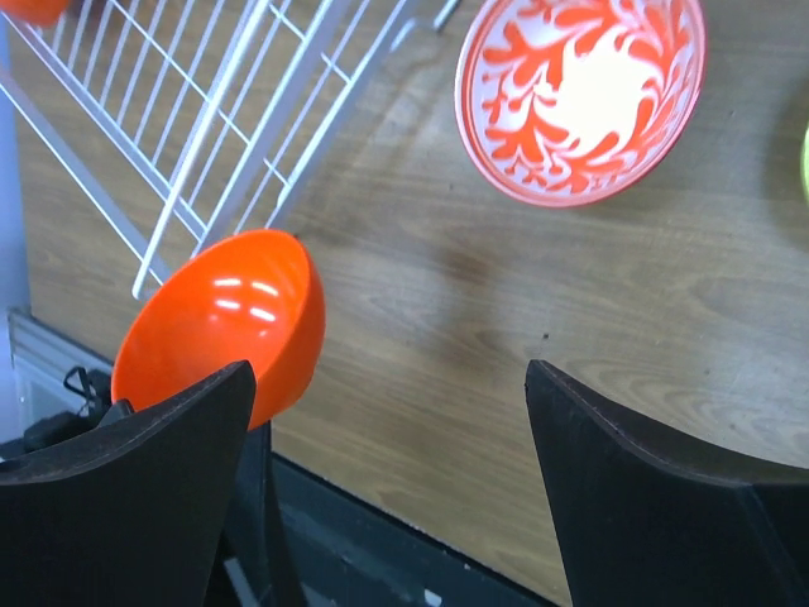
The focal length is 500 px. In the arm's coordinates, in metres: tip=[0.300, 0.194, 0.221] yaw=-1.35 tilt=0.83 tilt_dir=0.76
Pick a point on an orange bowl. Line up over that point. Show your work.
Orange bowl: pixel (245, 300)
Where the gripper would land: (550, 283)
Offset right in the picture ≈ -0.129 m
Offset up in the picture ≈ 0.001 m
Picture right, in the arm's axes = (cos(yaw), sin(yaw)) = (cos(-1.35), sin(-1.35)) = (0.219, -0.976)
Picture up, in the arm's axes = (-sin(yaw), cos(yaw)) = (0.976, 0.219)
Move = offset right × picture right + offset up × picture up = -0.129 × (0.219, -0.976) + 0.001 × (0.976, 0.219) = (-0.027, 0.126) m
Target = tip + move = (0.300, 0.194) + (-0.027, 0.126) = (0.273, 0.320) m
Length of the move = √((-0.027)² + 0.126²) = 0.129 m
Lined up already (within 0.02 m)? 0.129 ≥ 0.02, so no
